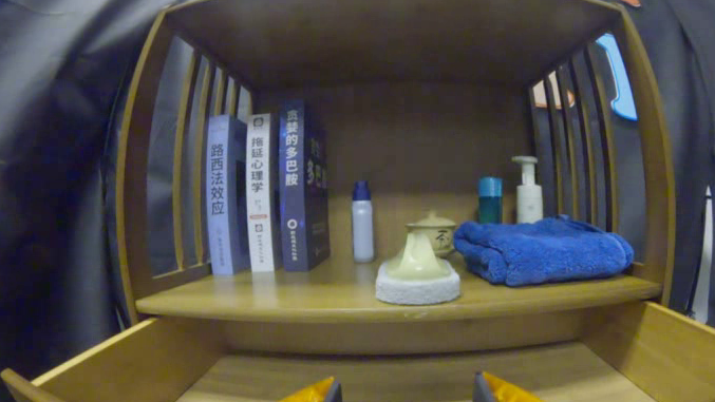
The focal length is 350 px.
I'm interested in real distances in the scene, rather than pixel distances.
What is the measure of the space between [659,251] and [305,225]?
43.2 centimetres

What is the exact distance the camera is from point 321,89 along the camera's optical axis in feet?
2.12

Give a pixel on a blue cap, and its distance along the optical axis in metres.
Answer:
[361,191], 0.543 metres

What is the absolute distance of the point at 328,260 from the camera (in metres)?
0.55

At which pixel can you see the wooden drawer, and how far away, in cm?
(679, 356), 17.1 cm

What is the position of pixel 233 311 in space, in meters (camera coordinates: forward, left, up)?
(0.276, 0.112, -0.105)

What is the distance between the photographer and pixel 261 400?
0.939 feet

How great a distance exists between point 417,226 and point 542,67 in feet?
1.27

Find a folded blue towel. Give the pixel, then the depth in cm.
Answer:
(544, 250), 29.6 cm

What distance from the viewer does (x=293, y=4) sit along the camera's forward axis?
1.142 ft

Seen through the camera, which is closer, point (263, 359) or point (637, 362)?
point (637, 362)

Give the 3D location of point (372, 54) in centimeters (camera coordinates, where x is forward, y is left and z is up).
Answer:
(50.7, -1.4, 27.0)

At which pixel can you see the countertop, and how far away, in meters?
[320, 298], 0.309 meters

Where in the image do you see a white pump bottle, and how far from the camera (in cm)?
(528, 190), 52.1 cm

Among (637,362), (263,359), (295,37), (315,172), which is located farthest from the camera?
(315,172)

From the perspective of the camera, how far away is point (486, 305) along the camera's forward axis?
254 mm

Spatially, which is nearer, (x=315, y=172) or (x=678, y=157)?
(x=315, y=172)

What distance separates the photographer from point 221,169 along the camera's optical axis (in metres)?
0.46

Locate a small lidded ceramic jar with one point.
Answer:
[434,231]

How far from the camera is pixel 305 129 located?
1.584 ft

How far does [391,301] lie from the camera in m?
0.27

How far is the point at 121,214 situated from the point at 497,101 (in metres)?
0.64

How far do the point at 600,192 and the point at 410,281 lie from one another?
0.33m
